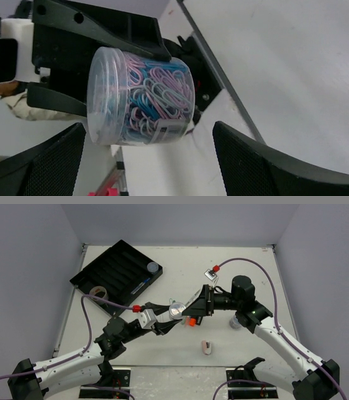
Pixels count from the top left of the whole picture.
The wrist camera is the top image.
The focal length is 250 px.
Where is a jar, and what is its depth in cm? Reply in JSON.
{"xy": [141, 100], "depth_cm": 13.1}
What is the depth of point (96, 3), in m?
0.726
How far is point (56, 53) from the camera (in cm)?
21.5
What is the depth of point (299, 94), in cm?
36.1
